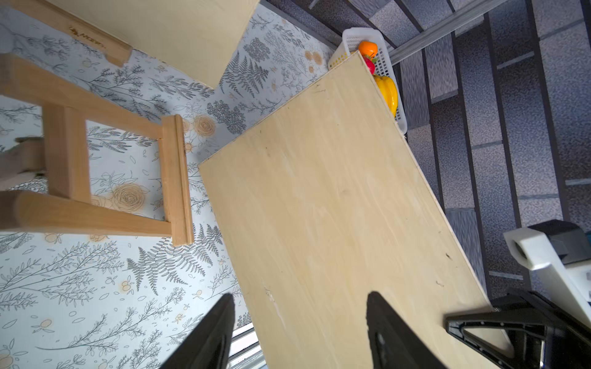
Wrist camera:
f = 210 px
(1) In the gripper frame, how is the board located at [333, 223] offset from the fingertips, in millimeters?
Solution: Move 46mm to the right, 80mm down and 160mm forward.
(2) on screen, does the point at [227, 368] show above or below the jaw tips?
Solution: The point at [227, 368] appears below the jaw tips in the picture.
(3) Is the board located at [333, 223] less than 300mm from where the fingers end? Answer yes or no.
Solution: Yes
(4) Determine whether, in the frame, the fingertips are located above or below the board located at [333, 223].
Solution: The fingertips appear below the board located at [333, 223] in the frame.
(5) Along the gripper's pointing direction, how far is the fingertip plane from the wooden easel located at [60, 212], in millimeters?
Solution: Estimated 45mm.
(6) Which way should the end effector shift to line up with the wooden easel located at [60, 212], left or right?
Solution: That's left.
